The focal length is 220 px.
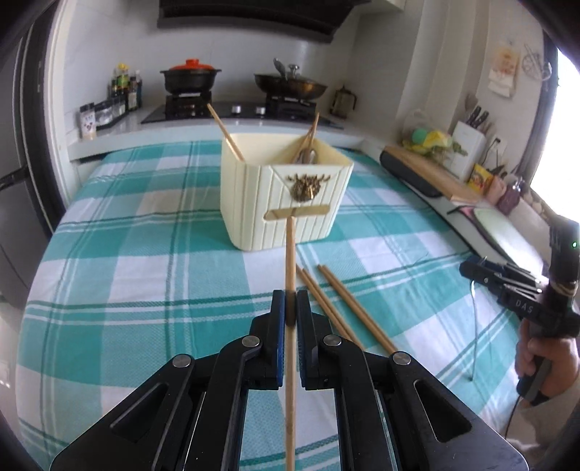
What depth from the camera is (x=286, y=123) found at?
2.294 feet

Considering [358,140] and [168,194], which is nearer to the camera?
[168,194]

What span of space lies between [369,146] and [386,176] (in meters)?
0.156

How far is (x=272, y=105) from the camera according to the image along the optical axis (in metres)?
0.833

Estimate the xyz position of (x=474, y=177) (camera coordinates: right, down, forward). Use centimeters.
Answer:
(83.0, -27.6, 70.7)

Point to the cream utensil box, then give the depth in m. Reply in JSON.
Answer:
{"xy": [283, 203], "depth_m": 0.266}

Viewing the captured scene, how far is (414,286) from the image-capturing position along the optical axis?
30.4cm

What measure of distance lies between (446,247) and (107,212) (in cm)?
68.6

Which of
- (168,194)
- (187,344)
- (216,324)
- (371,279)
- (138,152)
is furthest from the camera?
(138,152)

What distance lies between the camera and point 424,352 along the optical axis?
0.718 feet

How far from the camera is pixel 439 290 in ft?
1.006

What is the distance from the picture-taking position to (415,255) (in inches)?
14.37

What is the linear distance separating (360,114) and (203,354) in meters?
1.239

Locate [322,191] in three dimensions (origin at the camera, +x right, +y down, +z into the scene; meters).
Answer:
(0.044, -0.062, 0.279)

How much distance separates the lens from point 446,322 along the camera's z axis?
0.256 meters

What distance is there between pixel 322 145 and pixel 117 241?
0.352 meters

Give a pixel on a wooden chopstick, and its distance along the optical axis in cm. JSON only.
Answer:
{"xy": [290, 254], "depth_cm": 14.6}

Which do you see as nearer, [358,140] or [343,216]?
[343,216]

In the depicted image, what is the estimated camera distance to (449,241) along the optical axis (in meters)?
0.432
